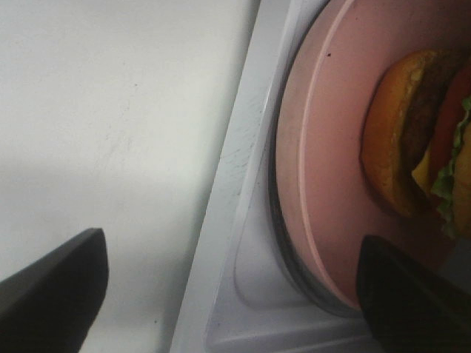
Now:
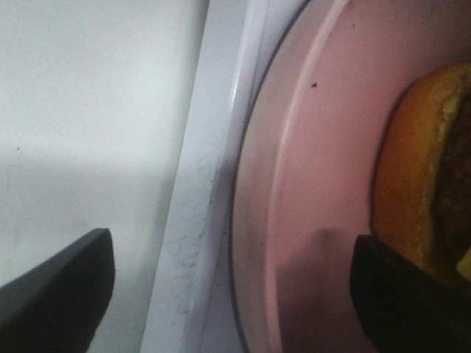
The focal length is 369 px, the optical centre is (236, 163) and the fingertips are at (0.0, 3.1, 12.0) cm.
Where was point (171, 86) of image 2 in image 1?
[228, 54]
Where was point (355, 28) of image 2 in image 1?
[357, 20]
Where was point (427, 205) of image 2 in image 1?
[397, 138]
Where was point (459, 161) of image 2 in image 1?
[418, 108]
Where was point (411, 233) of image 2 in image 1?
[385, 157]
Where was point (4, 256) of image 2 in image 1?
[121, 155]
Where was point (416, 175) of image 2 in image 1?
[391, 117]
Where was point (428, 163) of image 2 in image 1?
[399, 110]
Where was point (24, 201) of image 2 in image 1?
[136, 119]
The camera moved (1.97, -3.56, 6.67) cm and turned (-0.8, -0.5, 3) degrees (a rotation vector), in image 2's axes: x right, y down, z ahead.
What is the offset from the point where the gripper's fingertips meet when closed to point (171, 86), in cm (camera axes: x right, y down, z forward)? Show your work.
In image 1: (228, 54)
Lens distortion: small
Corrected for the turn = (228, 54) rotated by (0.8, 0.5, -3) degrees = (225, 49)
Parallax in x = 225 − 171 = 54 px
Pixels from centre = 225 − 236 = -11 px
Depth = (focal length × move right − pixels from centre × move ahead) / parallax = (369 × 1.97 − (-11) × 6.67) / 54 = (726.93 − (-73.37)) / 54 = 800.3 / 54 = 14.8 cm
Right of the camera = (x − centre x) × depth / focal length = (171 − 236) × 14.8 / 369 = -2.6 cm
Down from the camera = (y − centre y) × depth / focal length = (86 − 163) × 14.8 / 369 = -3.1 cm
From the fingertips = (right, down, depth) − fingertips = (-2.6, -3.1, 14.8) − (0.0, 3.1, 12.0) = (-2.6, -6.2, 2.8) cm
Would the fingertips close on that exact spot? no
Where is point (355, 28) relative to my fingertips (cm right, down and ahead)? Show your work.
In image 1: (357, 20)
Lens distortion: small
Corrected for the turn = (357, 20) rotated by (0.8, 0.5, -3) degrees = (353, 7)
Parallax in y = 7 − 28 = -21 px
Pixels from centre = 7 − 163 = -156 px
Depth = (focal length × move down − pixels from centre × move ahead) / parallax = (369 × (-3.56) − (-156) × 6.67) / (-21) = (-1313.64 − (-1040.52)) / (-21) = -273.12 / (-21) = 13.0 cm
Right of the camera = (x − centre x) × depth / focal length = (355 − 236) × 13.0 / 369 = 4.2 cm
Down from the camera = (y − centre y) × depth / focal length = (28 − 163) × 13.0 / 369 = -4.8 cm
From the fingertips = (right, down, depth) − fingertips = (4.2, -4.8, 13.0) − (0.0, 3.1, 12.0) = (4.2, -7.9, 1.0) cm
Would the fingertips close on that exact spot? no
